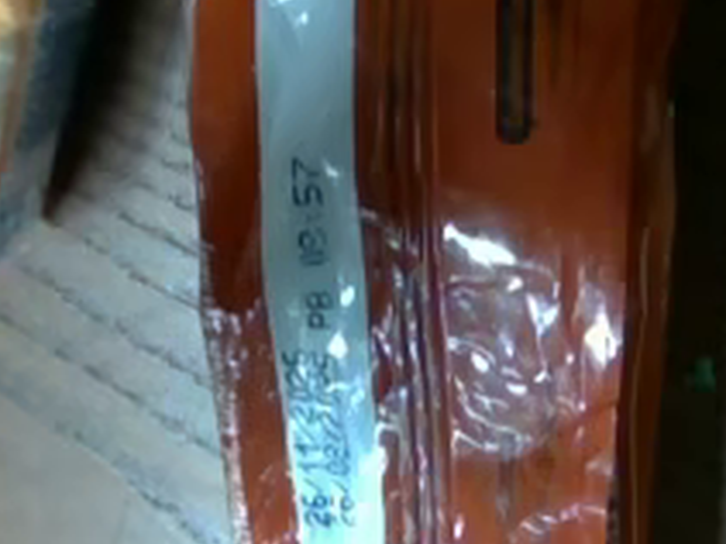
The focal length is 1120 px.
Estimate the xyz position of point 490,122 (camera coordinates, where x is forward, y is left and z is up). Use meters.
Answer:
(0.091, -0.010, 0.012)

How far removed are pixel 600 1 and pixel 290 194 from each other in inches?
1.20

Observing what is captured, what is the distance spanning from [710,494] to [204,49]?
2.80 inches

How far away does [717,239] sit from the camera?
113mm

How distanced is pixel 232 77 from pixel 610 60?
0.105 feet

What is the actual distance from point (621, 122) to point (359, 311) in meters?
0.03

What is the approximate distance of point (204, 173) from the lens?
100 millimetres

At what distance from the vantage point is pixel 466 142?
0.09 m

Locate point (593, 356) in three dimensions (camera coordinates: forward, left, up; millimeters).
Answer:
(97, -19, -7)

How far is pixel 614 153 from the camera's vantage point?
90 mm

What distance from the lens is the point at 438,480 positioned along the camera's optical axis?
0.345 ft

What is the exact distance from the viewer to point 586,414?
9.9 cm

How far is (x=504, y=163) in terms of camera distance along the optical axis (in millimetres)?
92

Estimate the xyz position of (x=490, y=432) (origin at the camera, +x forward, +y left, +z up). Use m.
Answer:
(0.102, -0.011, -0.014)

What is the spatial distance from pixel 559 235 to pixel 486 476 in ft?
0.08

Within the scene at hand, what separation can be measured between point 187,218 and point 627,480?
5.9 centimetres

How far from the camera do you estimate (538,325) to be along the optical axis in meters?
0.10

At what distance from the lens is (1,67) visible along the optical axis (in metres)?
0.11
